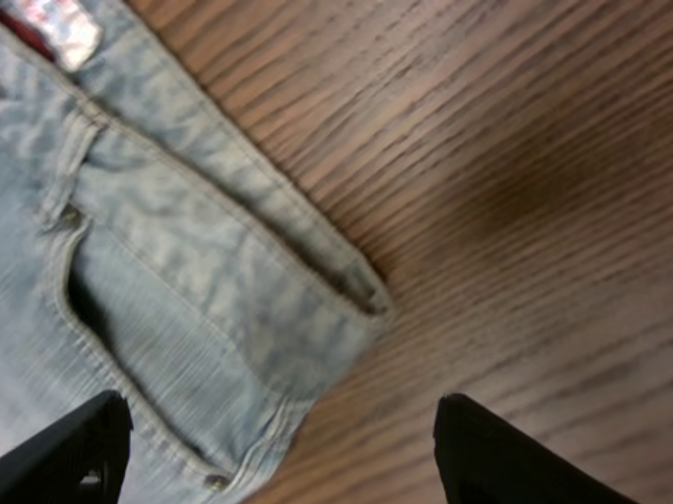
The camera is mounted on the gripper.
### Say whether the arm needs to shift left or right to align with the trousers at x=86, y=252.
left

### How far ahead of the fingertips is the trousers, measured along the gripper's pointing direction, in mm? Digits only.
86

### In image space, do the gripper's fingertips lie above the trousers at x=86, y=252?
no

